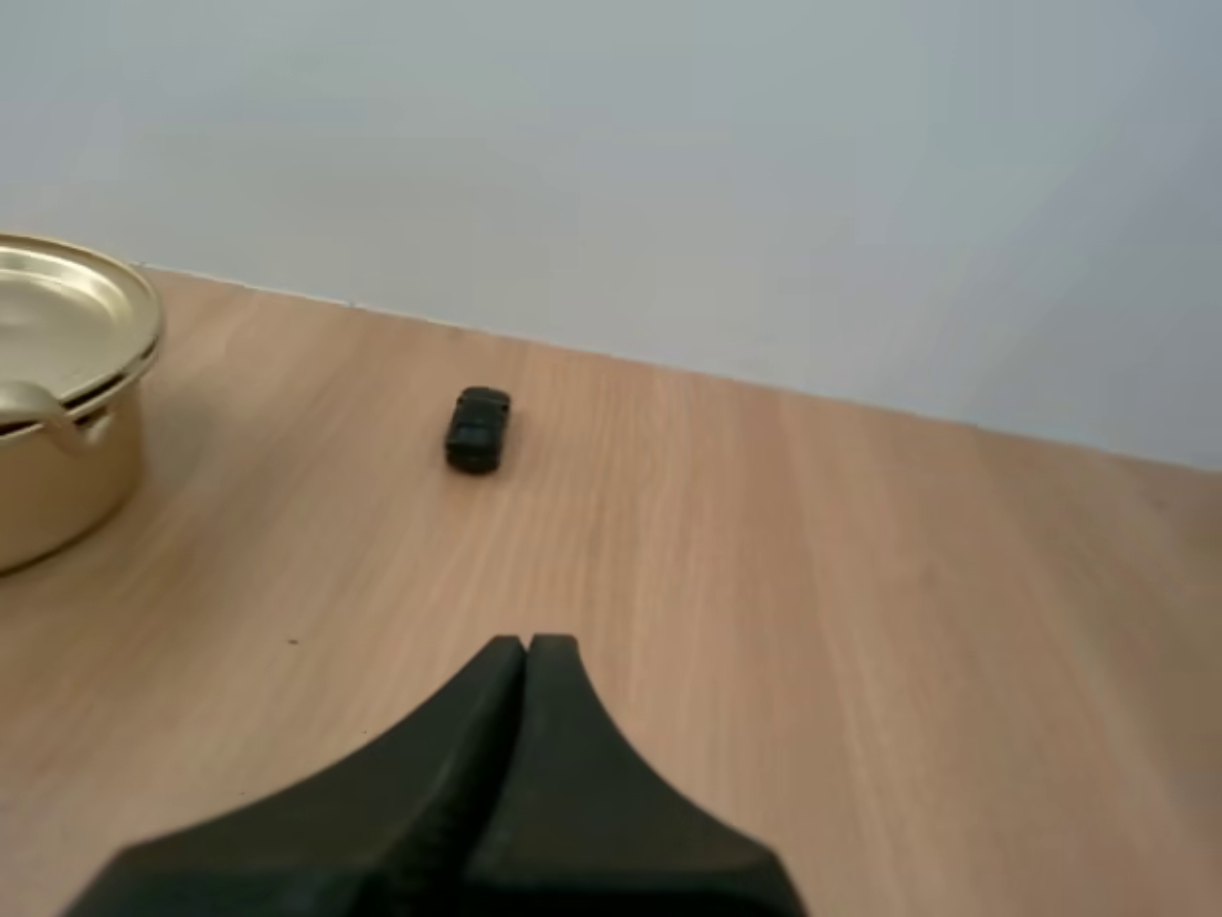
Prompt: I'd like to know the width of the car. [metres] A rough figure will do.
Response: 0.03

Prompt: Which of these two is further from the camera: the pot, the car?
Response: car

